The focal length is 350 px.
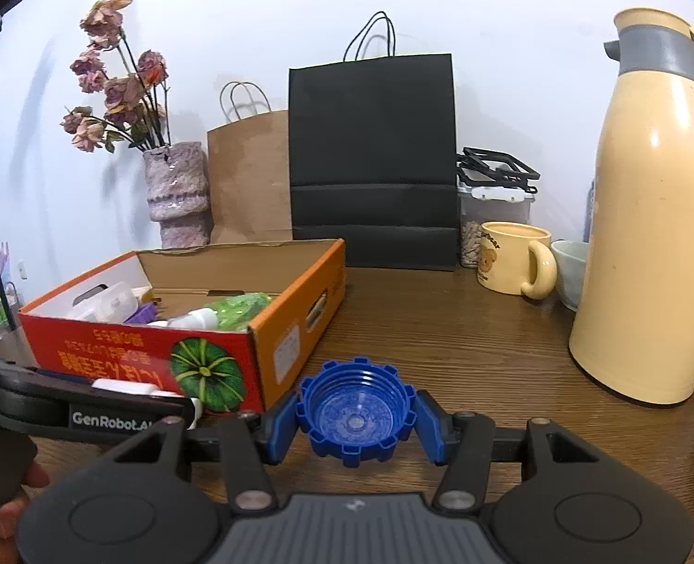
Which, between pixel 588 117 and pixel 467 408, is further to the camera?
pixel 588 117

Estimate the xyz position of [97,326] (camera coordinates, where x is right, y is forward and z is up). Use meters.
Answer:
(-0.191, 0.212, -0.028)

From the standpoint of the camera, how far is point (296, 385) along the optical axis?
0.837 ft

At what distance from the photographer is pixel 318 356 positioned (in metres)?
0.29

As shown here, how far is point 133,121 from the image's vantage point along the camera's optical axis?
1.667 feet

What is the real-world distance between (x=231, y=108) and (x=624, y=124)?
675mm

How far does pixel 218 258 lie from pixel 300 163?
199 mm

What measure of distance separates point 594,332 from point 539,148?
1.358 ft

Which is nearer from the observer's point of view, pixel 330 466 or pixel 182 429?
pixel 182 429

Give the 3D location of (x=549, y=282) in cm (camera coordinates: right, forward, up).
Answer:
(22.4, 33.6, 0.4)

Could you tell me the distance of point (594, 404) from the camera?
0.20 m

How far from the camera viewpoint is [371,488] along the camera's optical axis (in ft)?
0.52

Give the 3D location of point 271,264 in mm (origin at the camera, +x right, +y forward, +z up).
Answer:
(-93, 420, 23)

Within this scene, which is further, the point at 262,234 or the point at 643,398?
the point at 262,234

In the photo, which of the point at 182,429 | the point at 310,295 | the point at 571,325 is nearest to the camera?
the point at 182,429

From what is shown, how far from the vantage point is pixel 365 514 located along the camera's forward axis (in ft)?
0.16

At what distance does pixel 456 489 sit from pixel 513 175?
1.556 ft

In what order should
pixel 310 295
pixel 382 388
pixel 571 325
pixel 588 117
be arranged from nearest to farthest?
1. pixel 382 388
2. pixel 310 295
3. pixel 571 325
4. pixel 588 117

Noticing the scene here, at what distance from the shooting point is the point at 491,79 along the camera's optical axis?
1.588ft

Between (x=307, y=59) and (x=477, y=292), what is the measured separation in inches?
20.33

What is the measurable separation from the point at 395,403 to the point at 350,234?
407mm

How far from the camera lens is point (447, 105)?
0.42 metres

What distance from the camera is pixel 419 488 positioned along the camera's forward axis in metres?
0.16
